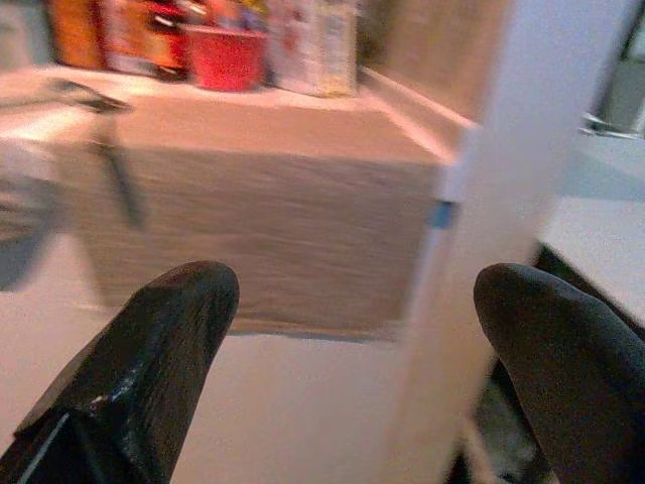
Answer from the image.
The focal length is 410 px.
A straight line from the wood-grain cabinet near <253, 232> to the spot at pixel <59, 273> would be 17 cm long.
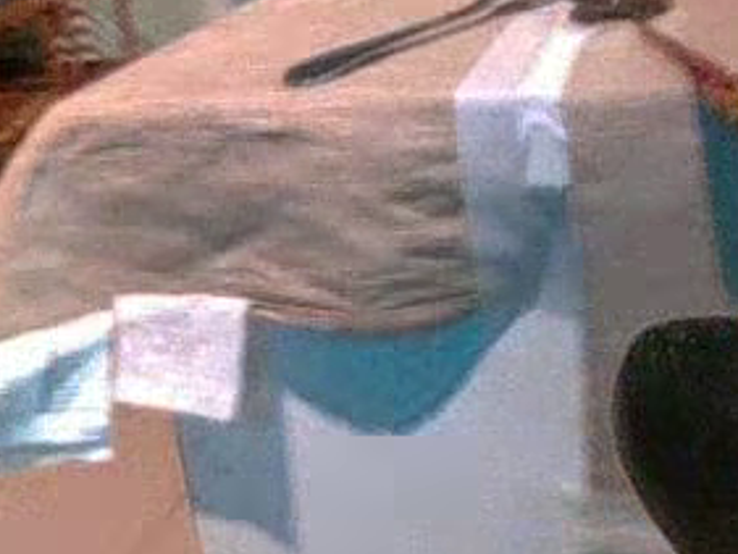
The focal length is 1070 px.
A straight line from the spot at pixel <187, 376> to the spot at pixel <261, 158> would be 9 cm long.
